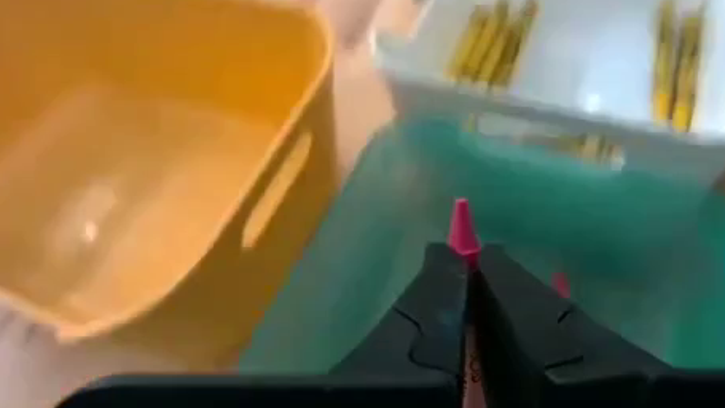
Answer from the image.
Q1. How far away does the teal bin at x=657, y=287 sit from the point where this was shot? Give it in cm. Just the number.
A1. 18.7

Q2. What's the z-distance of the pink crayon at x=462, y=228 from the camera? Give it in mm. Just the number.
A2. 101

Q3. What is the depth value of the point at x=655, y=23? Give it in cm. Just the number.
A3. 27.4

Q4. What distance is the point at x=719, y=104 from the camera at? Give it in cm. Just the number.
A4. 22.3

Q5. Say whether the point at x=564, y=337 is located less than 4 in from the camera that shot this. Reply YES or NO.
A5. YES

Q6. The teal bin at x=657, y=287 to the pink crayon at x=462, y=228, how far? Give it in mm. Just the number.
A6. 129

